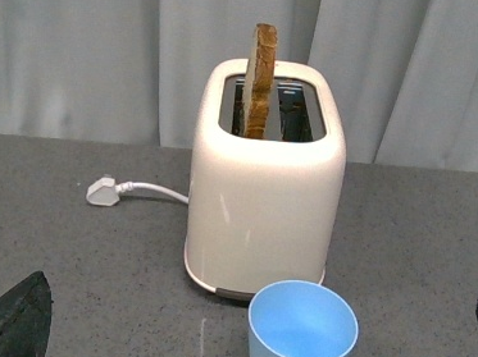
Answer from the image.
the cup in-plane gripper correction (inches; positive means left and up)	-2.5, -9.1
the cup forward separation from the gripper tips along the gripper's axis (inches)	8.8
